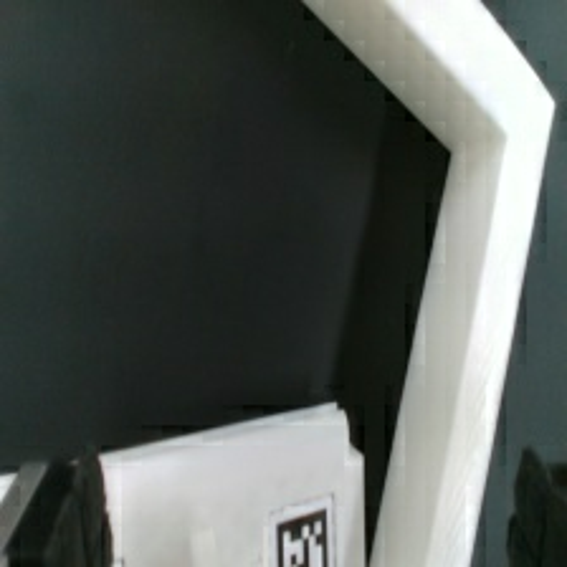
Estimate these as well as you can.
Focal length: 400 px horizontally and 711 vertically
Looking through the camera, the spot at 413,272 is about 17.6 centimeters away.
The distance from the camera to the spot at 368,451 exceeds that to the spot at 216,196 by 2.4 centimeters.
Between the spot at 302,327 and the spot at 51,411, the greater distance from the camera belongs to the spot at 302,327.
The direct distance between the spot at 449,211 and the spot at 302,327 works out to 7.2 centimeters.
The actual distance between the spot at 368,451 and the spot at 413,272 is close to 4.8 centimeters.
